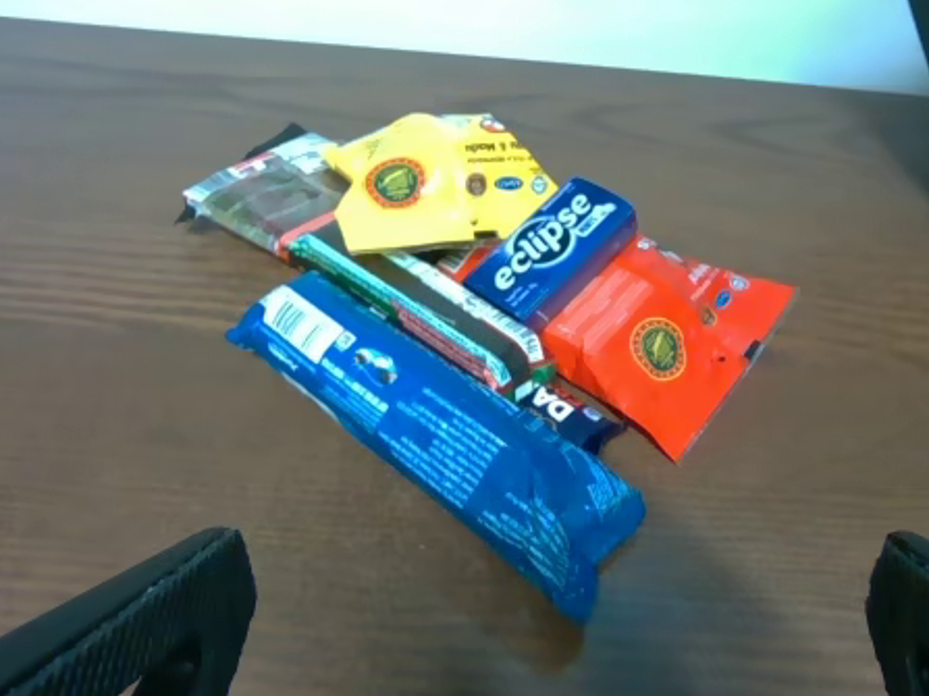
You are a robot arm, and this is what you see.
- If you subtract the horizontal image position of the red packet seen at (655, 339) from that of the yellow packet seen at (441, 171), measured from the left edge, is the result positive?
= no
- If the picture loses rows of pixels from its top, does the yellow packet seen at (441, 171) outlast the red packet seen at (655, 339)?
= no
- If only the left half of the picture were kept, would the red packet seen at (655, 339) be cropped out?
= yes
